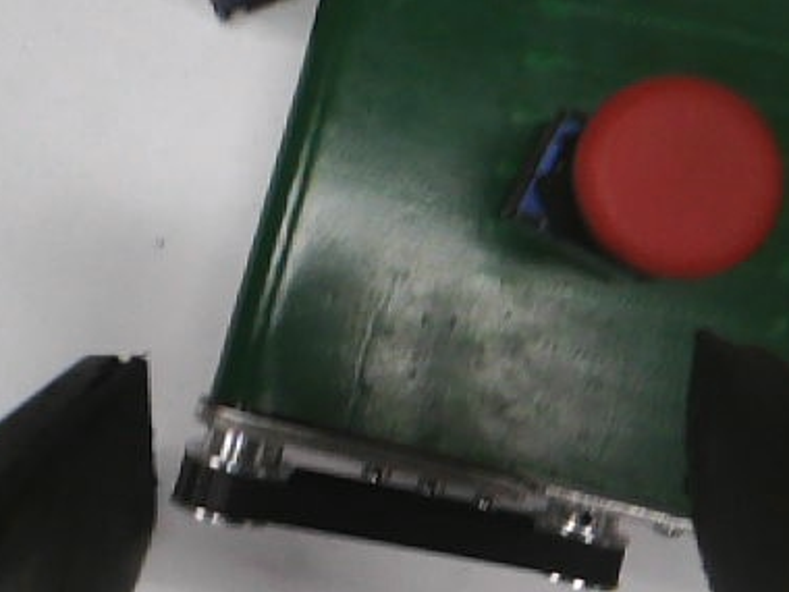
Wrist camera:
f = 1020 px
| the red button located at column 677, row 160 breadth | 0.04 metres |
